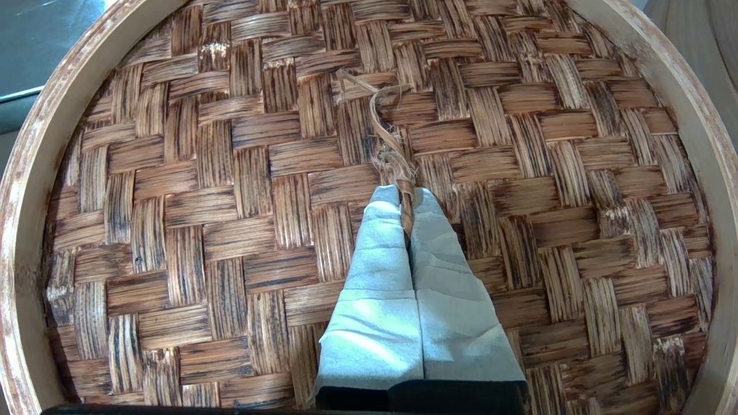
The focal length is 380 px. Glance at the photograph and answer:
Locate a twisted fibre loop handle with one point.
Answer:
[392, 150]

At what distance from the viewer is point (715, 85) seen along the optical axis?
0.613 feet

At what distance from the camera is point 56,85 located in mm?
146

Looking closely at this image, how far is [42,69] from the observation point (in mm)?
254
